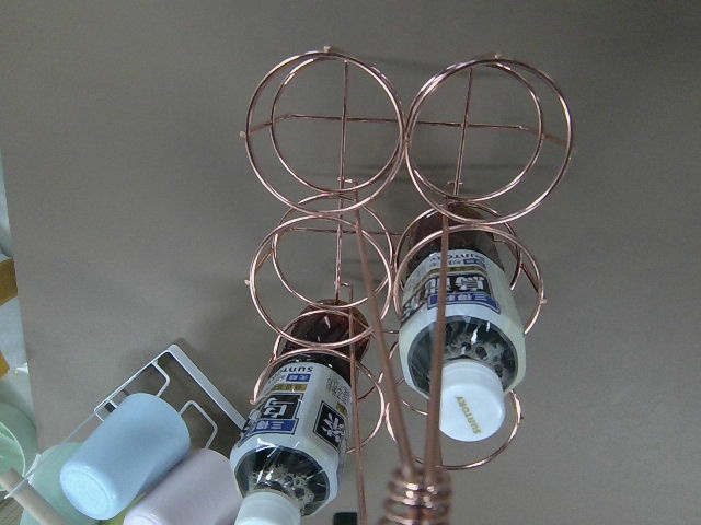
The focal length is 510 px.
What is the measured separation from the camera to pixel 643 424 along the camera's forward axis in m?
0.470

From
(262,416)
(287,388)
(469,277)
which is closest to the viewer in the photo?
(469,277)

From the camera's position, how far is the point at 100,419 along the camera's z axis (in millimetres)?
567

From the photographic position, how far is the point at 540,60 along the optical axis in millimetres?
399

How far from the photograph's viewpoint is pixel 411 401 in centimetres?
50.4

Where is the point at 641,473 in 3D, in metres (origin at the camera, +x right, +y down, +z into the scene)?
(0.277, 0.198, 0.484)

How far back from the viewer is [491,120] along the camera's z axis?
418mm

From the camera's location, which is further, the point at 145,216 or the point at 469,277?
the point at 145,216

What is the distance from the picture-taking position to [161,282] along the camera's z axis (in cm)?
51.4

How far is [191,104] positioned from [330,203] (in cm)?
15.3

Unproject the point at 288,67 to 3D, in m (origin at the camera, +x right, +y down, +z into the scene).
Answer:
(-0.053, -0.168, 0.432)

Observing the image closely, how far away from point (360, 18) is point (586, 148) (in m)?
0.211

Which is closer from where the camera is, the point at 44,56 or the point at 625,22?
the point at 625,22

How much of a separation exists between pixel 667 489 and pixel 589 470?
0.241 feet

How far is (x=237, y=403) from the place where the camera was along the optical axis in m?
0.540

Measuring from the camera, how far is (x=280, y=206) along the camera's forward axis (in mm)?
469

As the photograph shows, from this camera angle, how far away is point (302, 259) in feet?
1.578

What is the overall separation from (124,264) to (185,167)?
12.4 cm

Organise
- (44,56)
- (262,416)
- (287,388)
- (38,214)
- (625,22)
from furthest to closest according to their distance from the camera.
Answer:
(38,214) → (44,56) → (625,22) → (287,388) → (262,416)

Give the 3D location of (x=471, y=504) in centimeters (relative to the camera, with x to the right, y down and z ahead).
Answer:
(12.5, 24.8, 52.7)

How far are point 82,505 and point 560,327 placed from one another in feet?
1.396

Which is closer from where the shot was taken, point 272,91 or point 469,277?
point 469,277

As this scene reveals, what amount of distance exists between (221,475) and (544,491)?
31.5 centimetres
